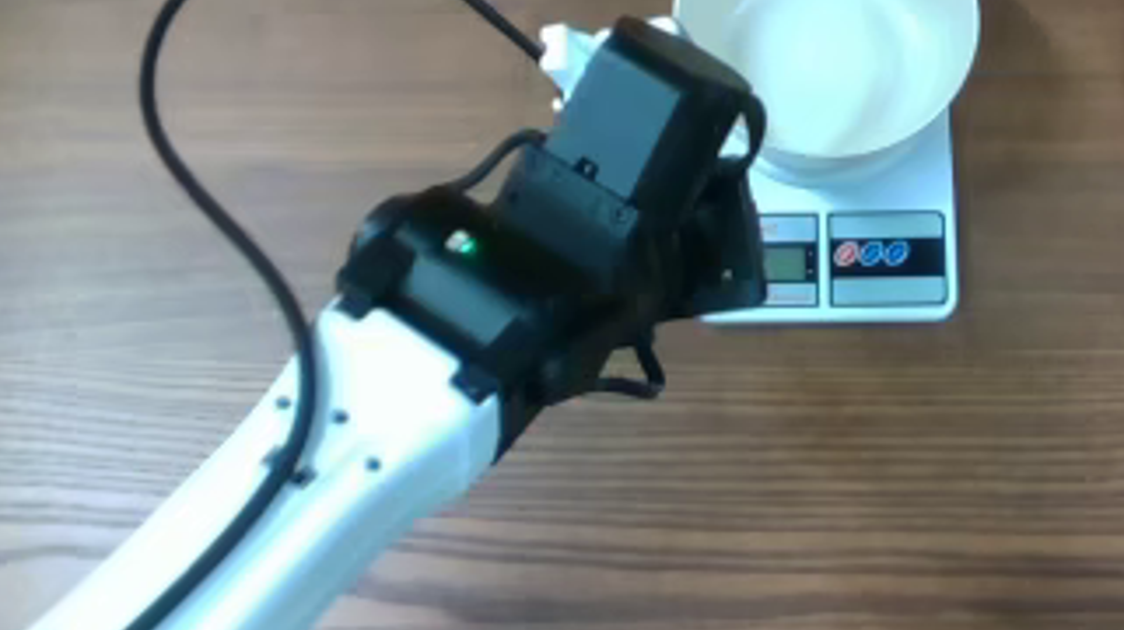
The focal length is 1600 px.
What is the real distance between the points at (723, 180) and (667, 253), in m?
0.05
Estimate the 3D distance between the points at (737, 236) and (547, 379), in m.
0.17
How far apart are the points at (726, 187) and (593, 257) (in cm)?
12.5
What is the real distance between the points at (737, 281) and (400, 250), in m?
0.20
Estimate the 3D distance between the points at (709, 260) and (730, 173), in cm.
3.9
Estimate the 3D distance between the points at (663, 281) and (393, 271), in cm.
14.6
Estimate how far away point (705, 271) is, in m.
0.68
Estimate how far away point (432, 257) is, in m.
0.51
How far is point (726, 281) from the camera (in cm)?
67.9
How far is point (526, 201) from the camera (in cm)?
56.5
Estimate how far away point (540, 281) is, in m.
0.52
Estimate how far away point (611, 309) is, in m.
0.55
